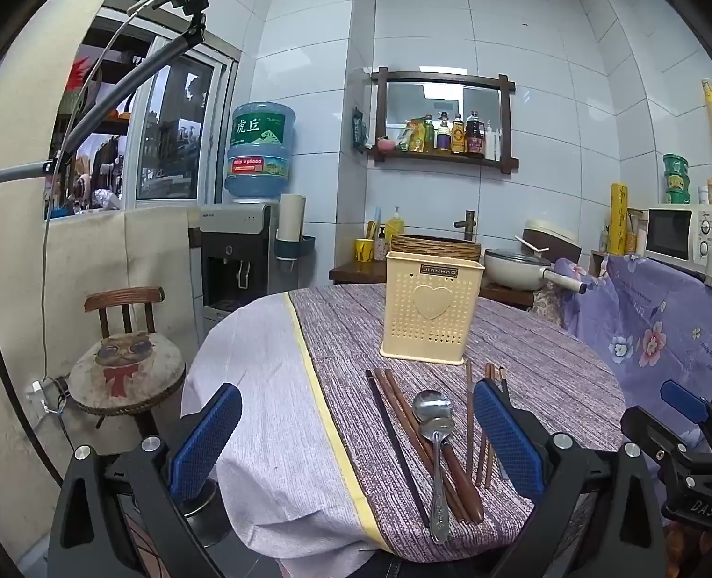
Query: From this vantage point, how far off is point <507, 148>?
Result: About 46 in
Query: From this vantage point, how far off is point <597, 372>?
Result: About 14 in
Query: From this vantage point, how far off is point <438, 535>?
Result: About 6 in
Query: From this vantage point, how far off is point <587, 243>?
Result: About 45 in
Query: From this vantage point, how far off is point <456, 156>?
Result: About 47 in
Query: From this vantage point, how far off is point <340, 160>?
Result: About 42 in
